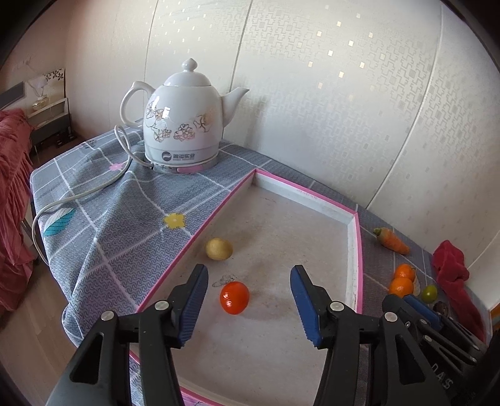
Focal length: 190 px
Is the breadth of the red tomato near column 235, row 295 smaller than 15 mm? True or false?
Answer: False.
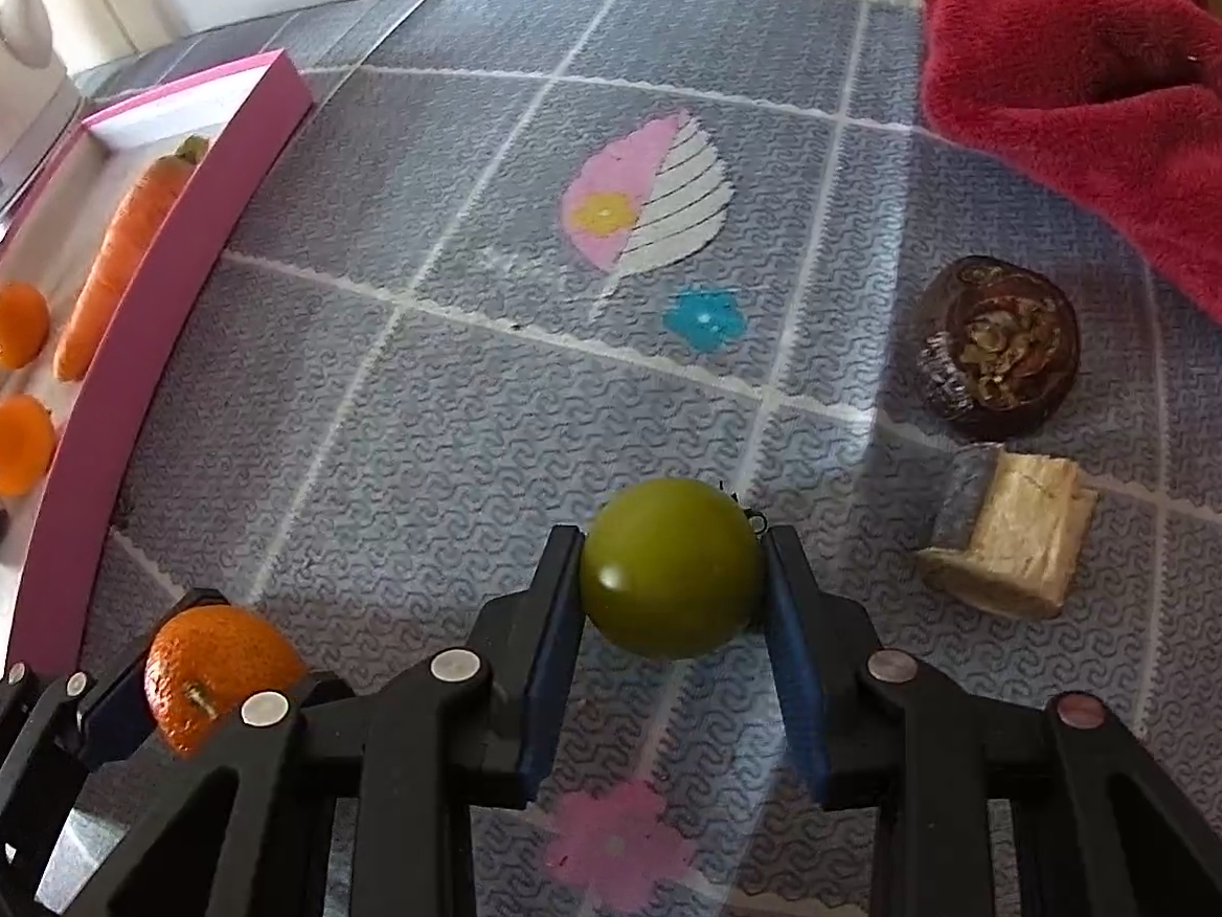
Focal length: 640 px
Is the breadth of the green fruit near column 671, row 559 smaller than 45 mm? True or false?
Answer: True.
